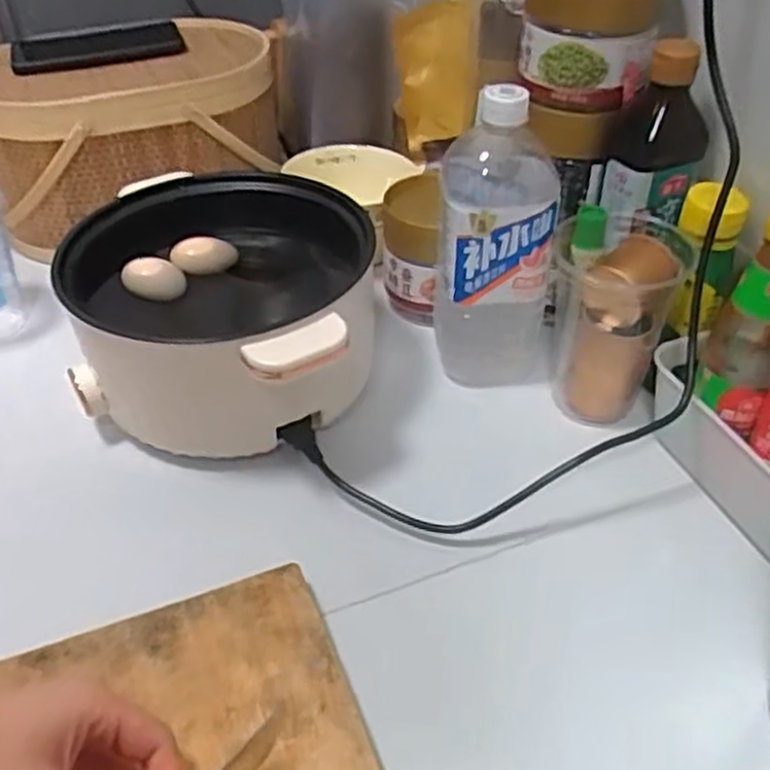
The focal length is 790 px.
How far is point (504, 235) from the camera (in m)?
0.547
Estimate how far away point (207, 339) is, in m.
0.551
